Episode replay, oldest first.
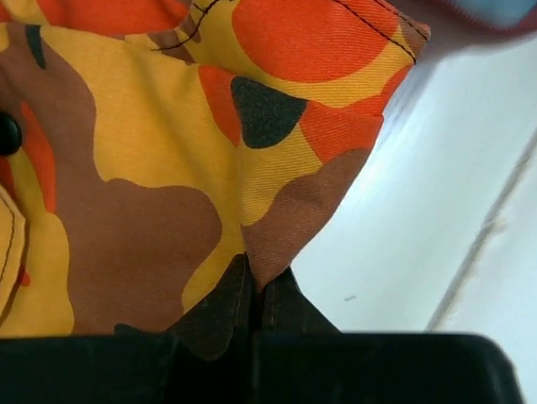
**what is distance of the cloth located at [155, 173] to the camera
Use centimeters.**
From where the picture was taken, the cloth located at [155, 173] is about 18.5cm away.

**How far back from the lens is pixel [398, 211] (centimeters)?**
From the lens, pixel [398, 211] is about 27.8cm away.

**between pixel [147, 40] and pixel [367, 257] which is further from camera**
Of pixel [147, 40] and pixel [367, 257], the more distant from the viewpoint is pixel [367, 257].

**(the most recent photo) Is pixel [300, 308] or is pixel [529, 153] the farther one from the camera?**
Of pixel [300, 308] and pixel [529, 153], the more distant from the viewpoint is pixel [529, 153].

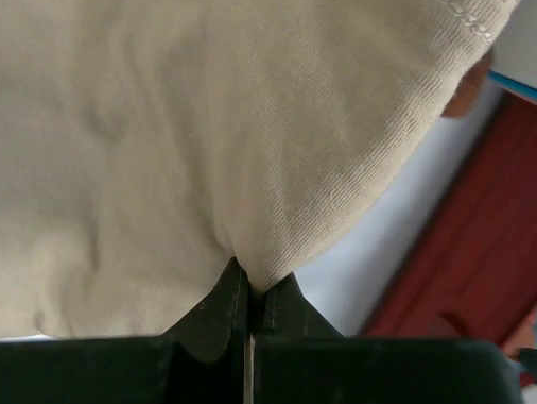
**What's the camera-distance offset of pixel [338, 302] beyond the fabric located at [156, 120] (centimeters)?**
Along the optical axis, pixel [338, 302] lies beyond the fabric located at [156, 120] by 23.6cm.

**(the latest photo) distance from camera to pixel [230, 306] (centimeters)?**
The estimated depth of pixel [230, 306] from the camera is 9.7cm.

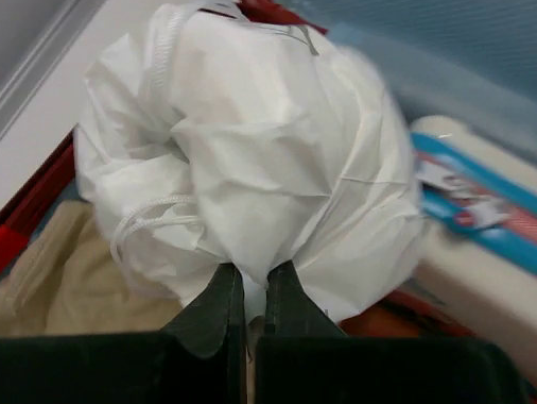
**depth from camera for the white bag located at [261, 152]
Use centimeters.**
From where the picture was taken, the white bag located at [261, 152] is about 11.7cm away.

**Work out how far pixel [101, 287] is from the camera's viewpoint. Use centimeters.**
Pixel [101, 287] has a depth from the camera of 26.4cm.

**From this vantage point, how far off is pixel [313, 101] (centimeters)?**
The distance between the lens and pixel [313, 101] is 12.4cm.

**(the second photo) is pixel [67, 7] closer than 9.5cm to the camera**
nope

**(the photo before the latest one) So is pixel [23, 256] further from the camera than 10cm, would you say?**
yep

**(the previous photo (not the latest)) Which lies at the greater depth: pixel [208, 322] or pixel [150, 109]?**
Of pixel [208, 322] and pixel [150, 109], the more remote from the camera is pixel [150, 109].

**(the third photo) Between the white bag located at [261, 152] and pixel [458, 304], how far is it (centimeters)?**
Straight-line distance, pixel [458, 304] to the white bag located at [261, 152]: 13.4cm.

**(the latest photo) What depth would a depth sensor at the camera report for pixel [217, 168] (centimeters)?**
The range from the camera to pixel [217, 168] is 11.9cm.

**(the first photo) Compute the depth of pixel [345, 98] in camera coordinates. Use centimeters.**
Pixel [345, 98] is at a depth of 14.9cm.

